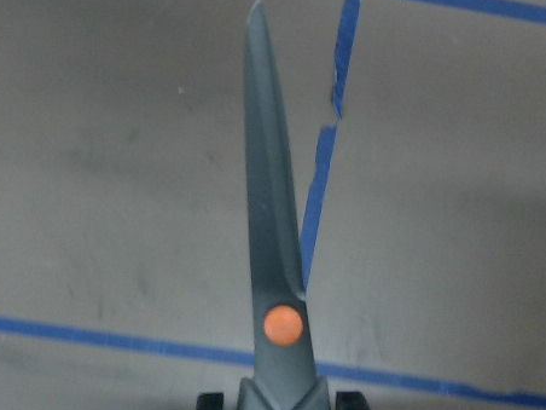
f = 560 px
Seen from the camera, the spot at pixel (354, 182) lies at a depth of 0.344 metres.
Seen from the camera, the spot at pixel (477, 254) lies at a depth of 0.355 metres.
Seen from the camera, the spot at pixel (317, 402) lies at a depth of 0.143 metres.
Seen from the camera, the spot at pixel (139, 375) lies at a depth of 0.348 metres.
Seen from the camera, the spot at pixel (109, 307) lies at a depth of 0.342 metres.
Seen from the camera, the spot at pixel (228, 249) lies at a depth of 0.343 metres.
